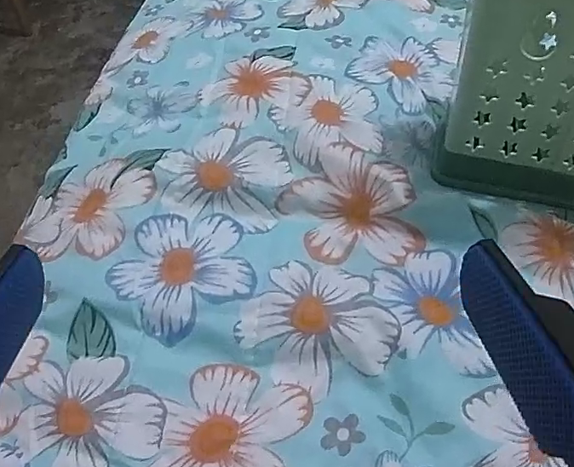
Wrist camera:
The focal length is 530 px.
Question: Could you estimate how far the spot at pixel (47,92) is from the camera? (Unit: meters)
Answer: Approx. 1.078 m

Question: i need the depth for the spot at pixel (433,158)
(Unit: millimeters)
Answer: Approx. 285 mm

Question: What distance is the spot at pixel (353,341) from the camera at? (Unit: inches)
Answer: Approx. 8.7 in

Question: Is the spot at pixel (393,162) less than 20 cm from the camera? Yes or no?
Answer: No

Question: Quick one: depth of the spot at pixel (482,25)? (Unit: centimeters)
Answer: Approx. 19.9 cm

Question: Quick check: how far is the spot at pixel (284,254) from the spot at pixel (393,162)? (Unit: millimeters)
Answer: Approx. 78 mm

